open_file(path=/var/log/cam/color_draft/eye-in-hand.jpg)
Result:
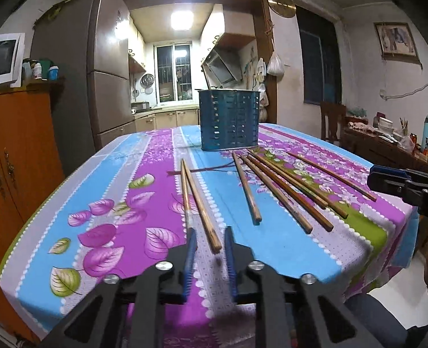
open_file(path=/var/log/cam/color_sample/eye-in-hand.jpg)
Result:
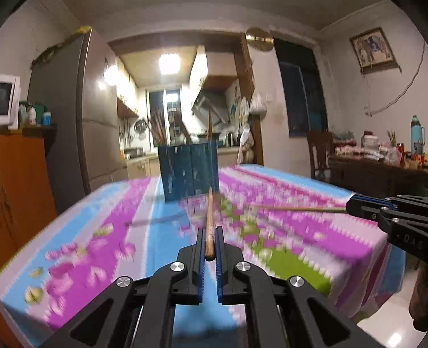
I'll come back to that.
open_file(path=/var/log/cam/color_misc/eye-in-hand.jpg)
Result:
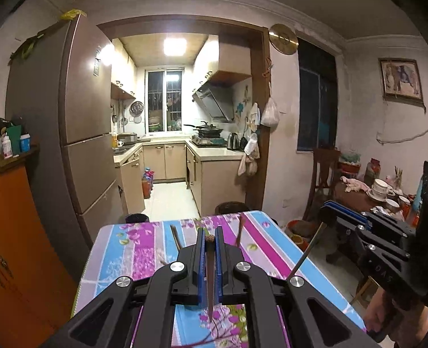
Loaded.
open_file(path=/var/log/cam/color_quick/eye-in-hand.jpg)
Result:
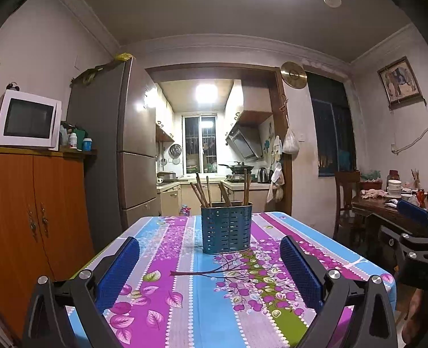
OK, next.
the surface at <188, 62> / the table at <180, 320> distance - 202 cm
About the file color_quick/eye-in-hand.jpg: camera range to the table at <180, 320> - 21 cm
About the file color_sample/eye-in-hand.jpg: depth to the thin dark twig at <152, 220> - 31 cm
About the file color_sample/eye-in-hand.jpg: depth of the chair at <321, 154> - 183 cm
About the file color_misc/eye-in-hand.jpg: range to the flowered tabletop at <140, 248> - 55 cm
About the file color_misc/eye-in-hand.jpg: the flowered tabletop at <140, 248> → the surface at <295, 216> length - 190 cm
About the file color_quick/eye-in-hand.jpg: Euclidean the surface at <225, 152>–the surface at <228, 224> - 345 cm
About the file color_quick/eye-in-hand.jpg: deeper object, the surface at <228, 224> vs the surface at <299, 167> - the surface at <299, 167>
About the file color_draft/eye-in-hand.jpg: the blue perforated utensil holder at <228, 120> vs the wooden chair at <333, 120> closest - the blue perforated utensil holder
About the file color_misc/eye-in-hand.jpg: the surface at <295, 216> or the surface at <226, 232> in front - the surface at <226, 232>
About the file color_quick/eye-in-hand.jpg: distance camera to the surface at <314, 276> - 7 cm
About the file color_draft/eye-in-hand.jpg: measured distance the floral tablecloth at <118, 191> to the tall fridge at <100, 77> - 85 cm
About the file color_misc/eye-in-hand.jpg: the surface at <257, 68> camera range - 145 cm
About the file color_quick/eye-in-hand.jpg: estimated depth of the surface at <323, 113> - 178 cm
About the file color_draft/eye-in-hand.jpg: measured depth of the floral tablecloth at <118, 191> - 24 cm
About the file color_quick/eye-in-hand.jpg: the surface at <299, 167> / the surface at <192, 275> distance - 163 cm
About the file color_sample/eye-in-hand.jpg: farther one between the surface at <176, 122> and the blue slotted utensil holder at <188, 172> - the surface at <176, 122>
